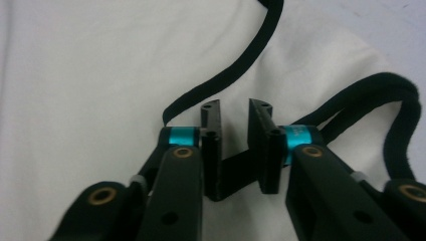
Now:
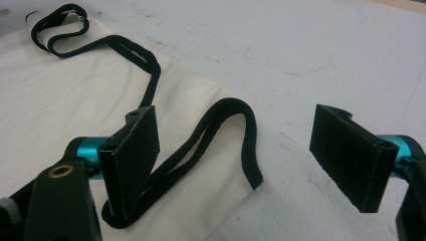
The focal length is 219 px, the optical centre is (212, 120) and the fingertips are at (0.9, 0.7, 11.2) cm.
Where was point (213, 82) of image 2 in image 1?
[362, 43]
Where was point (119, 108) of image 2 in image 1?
[222, 43]
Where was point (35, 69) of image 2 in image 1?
out of view
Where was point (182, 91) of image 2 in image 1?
[318, 44]
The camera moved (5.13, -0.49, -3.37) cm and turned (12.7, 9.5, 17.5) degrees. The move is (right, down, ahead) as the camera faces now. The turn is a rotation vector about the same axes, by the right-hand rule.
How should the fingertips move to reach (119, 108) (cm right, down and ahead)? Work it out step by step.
In image 1: (222, 43)
Lens distortion: small
Corrected for the turn = (222, 43) rotated by (-12.7, -9.5, -17.5) degrees = (171, 99)
Disparity in x = 171 - 119 = 52 px
Pixels from centre = 171 - 212 = -41 px
Depth = (focal length * move right - pixels from centre * move ahead) / disparity = (219 * 5.13 - (-41) * (-3.37)) / 52 = (1123.47 - 138.17) / 52 = 985.3 / 52 = 18.9 cm
Right of the camera = (x - centre x) * depth / focal length = (119 - 212) * 18.9 / 219 = -8.0 cm
Down from the camera = (y - centre y) * depth / focal length = (108 - 120) * 18.9 / 219 = -1.0 cm
Offset = (right, down, depth) - fingertips = (-8.0, -1.0, 18.9) - (0.9, 0.7, 11.2) = (-8.9, -1.7, 7.7) cm
Between the fingers? no
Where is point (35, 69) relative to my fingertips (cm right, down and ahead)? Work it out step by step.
In image 1: out of view, so can't triangulate
Estimated depth ~ 22.8 cm
Right of the camera ~ -18.6 cm
Down from the camera ~ -5.3 cm
Offset = (right, down, depth) - fingertips = (-18.6, -5.3, 22.8) - (0.9, 0.7, 11.2) = (-19.5, -6.0, 11.6) cm
Between the fingers? no
